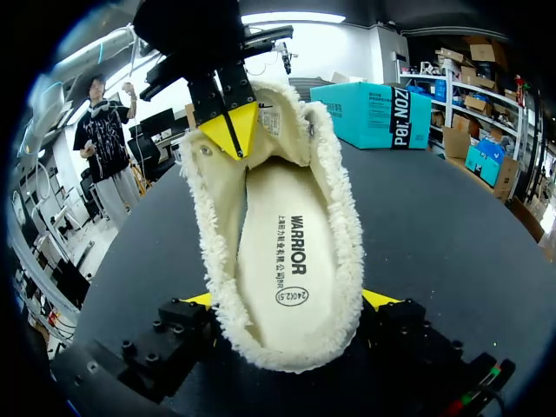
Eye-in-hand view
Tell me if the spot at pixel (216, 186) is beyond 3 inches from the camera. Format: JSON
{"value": true}
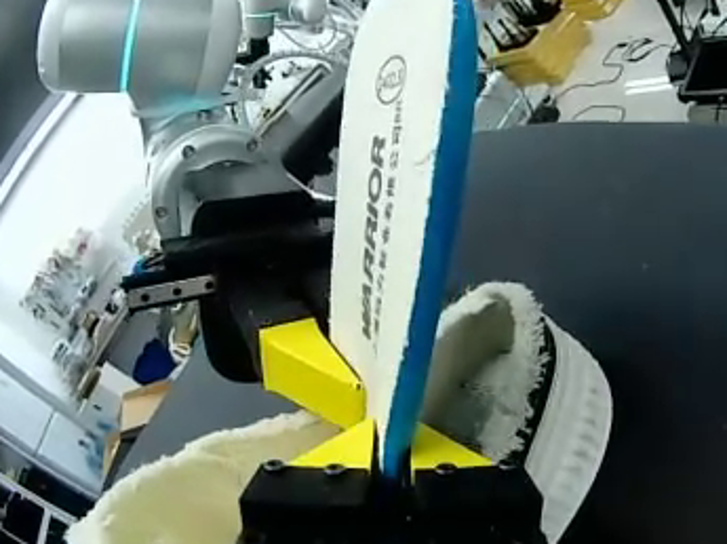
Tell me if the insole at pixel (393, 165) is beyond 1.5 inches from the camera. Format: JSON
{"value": true}
